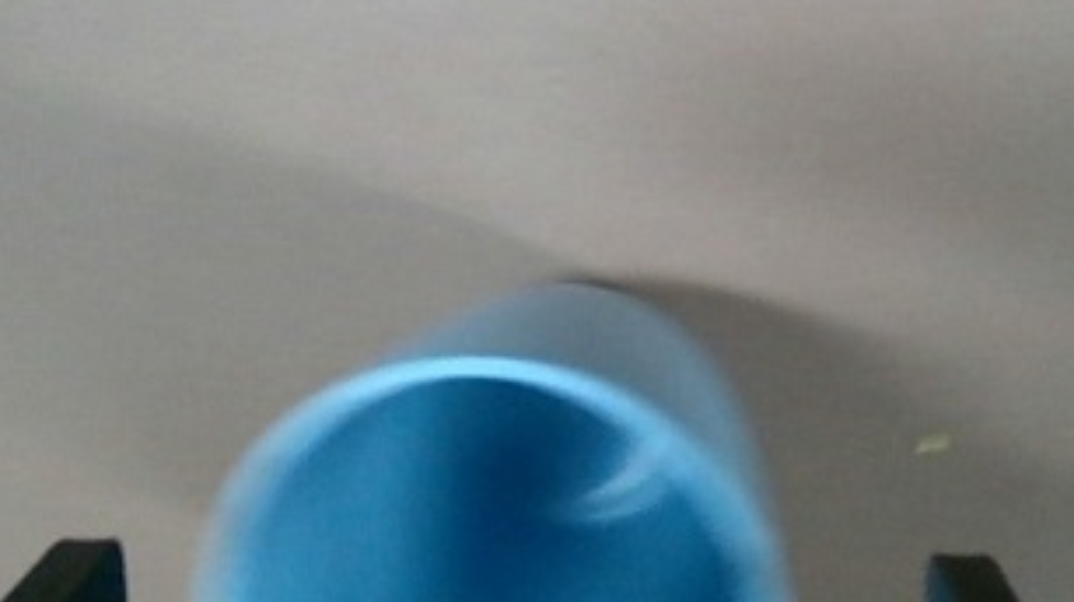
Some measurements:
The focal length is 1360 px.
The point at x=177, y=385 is 0.0 centimetres above the table.
